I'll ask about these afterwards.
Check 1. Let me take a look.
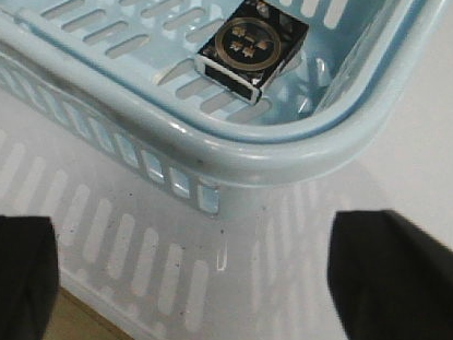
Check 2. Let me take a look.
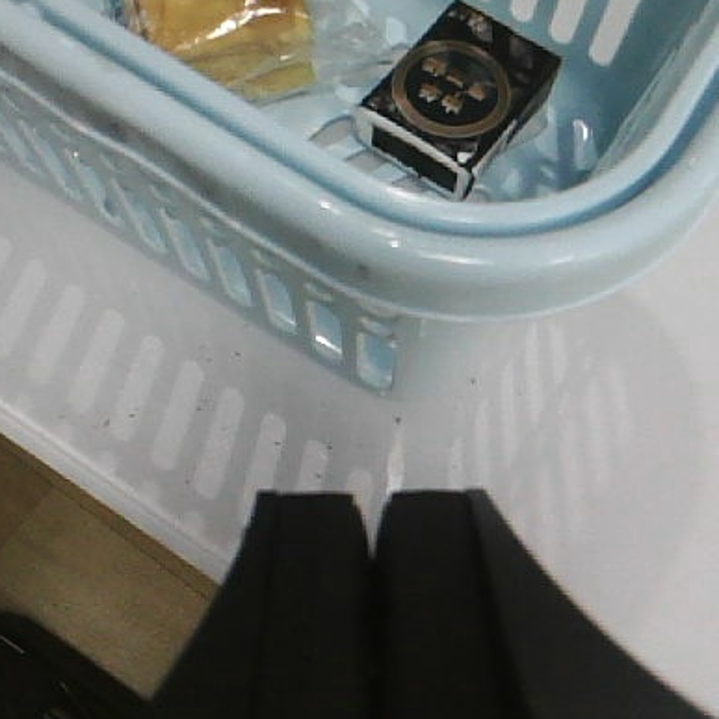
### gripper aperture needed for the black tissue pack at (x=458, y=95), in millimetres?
74 mm

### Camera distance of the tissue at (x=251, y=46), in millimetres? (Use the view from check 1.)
392 mm

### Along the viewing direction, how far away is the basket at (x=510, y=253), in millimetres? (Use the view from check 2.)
163 mm

